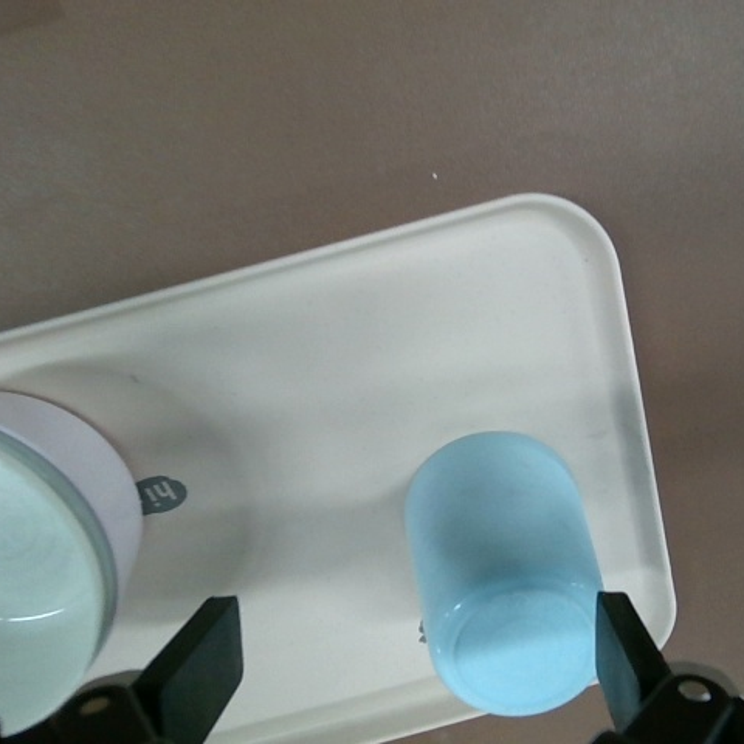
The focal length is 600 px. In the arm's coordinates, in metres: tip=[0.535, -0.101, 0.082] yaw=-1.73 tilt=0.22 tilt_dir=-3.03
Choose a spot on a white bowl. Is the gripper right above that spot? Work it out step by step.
White bowl: at (34, 557)
Where the gripper would land: (420, 473)
Offset right in the image ≈ -0.150 m
Offset up in the image ≈ -0.023 m
Image right, in the arm's axes = (cos(yaw), sin(yaw)) = (cos(-1.73), sin(-1.73)) = (-0.159, -0.987)
Image up, in the arm's axes = (-sin(yaw), cos(yaw)) = (0.987, -0.159)
Move = offset right × image right + offset up × image up = -0.150 × (-0.159, -0.987) + (-0.023) × (0.987, -0.159) = (0.001, 0.152) m
Target = tip + move = (0.535, -0.101) + (0.001, 0.152) = (0.536, 0.051) m
Length of the move = √(0.001² + 0.152²) = 0.152 m
Lined up (within 0.02 m)? 0.152 ≥ 0.02, so no
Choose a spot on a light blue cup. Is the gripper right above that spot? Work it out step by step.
Light blue cup: at (506, 569)
Where the gripper would land: (420, 473)
Offset right in the image ≈ 0.025 m
Offset up in the image ≈ 0.003 m
Image right, in the arm's axes = (cos(yaw), sin(yaw)) = (cos(-1.73), sin(-1.73)) = (-0.159, -0.987)
Image up, in the arm's axes = (-sin(yaw), cos(yaw)) = (0.987, -0.159)
Move = offset right × image right + offset up × image up = 0.025 × (-0.159, -0.987) + 0.003 × (0.987, -0.159) = (-0.001, -0.025) m
Target = tip + move = (0.535, -0.101) + (-0.001, -0.025) = (0.534, -0.126) m
Length of the move = √((-0.001)² + (-0.025)²) = 0.025 m
Lined up (within 0.02 m)? 0.025 ≥ 0.02, so no
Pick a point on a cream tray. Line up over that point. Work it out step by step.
Cream tray: at (619, 309)
Where the gripper would land: (420, 473)
Offset right in the image ≈ 0.081 m
Offset up in the image ≈ 0.062 m
Image right, in the arm's axes = (cos(yaw), sin(yaw)) = (cos(-1.73), sin(-1.73)) = (-0.159, -0.987)
Image up, in the arm's axes = (-sin(yaw), cos(yaw)) = (0.987, -0.159)
Move = offset right × image right + offset up × image up = 0.081 × (-0.159, -0.987) + 0.062 × (0.987, -0.159) = (0.048, -0.090) m
Target = tip + move = (0.535, -0.101) + (0.048, -0.090) = (0.583, -0.191) m
Length of the move = √(0.048² + (-0.090)²) = 0.102 m
Lined up to begin with (within 0.02 m)? 0.102 ≥ 0.02, so no
